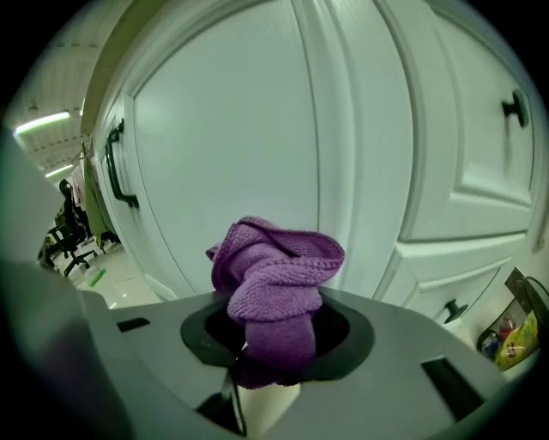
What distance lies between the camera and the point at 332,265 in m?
0.066

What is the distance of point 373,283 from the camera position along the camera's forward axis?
0.248 feet

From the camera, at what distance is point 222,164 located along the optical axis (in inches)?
2.95

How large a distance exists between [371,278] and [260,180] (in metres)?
0.099

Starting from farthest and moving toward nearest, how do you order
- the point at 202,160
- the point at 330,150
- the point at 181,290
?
the point at 181,290 → the point at 202,160 → the point at 330,150

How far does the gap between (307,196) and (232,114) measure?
0.212 feet

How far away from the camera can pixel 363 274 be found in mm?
76

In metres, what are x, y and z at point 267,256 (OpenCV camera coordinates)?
(-0.006, 0.023, 0.082)

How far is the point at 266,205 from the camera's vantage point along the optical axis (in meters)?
0.079

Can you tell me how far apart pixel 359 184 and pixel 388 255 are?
4.9 centimetres

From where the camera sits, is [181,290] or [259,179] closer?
[259,179]

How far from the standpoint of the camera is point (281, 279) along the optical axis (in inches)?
2.46

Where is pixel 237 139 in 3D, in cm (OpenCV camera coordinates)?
(-2.3, -4.8, 6.6)

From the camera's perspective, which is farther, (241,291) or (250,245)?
(250,245)

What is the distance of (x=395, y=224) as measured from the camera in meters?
0.057

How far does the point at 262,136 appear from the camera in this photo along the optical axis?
6.2 centimetres

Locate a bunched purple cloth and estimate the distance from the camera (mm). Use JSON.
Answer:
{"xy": [274, 287], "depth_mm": 62}

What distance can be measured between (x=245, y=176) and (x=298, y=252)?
2.27 inches
